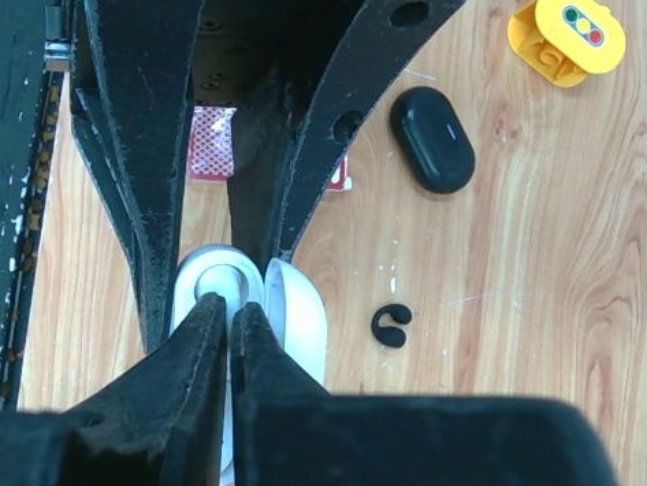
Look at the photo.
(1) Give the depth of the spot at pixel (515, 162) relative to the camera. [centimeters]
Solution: 39.1 cm
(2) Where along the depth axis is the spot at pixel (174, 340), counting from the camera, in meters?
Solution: 0.111 m
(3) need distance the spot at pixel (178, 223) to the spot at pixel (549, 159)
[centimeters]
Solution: 31.6 cm
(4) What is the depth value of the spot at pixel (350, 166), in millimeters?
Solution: 363 mm
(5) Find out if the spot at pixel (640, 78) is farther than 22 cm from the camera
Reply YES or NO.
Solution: YES
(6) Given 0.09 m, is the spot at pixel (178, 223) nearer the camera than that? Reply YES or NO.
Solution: NO
